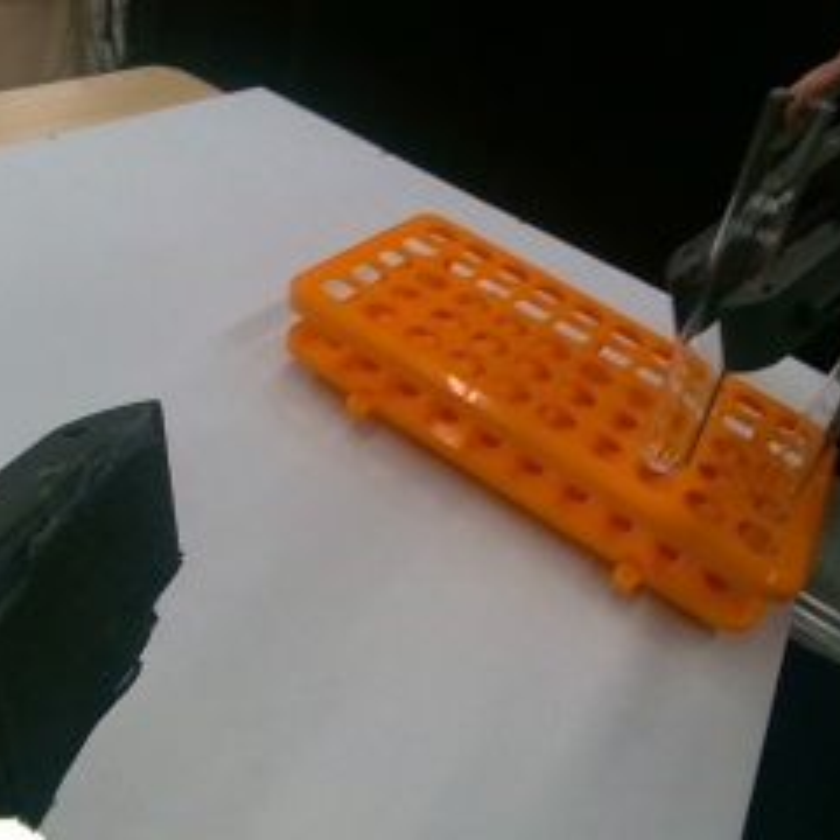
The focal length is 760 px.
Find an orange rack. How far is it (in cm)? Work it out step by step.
Location: (544, 393)
Endpoints: (308, 270), (811, 560)
Apparent span = √((811 - 308)² + (560 - 270)²) = 581 px
Actual span ≈ 24.4 cm
Distance from the camera = focal length × actual span / apparent span = 760 × 24.4 / 581 = 31.9 cm
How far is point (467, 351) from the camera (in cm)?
33.2
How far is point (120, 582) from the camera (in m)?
0.080
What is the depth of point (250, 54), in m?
1.374
